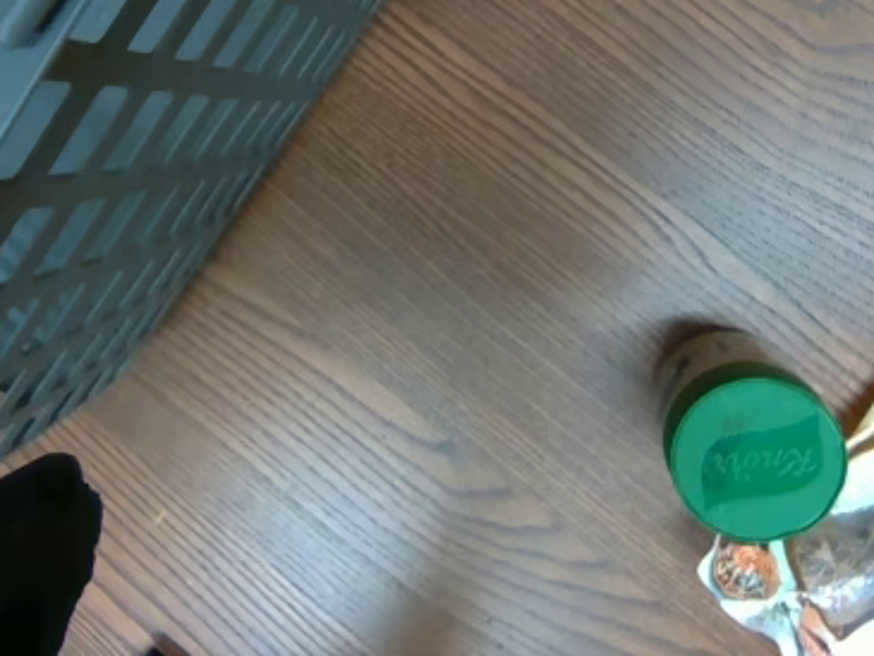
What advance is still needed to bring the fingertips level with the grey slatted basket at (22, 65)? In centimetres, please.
~6.9 cm.
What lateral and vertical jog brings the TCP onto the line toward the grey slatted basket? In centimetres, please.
Left 8.2 cm; up 3.7 cm.
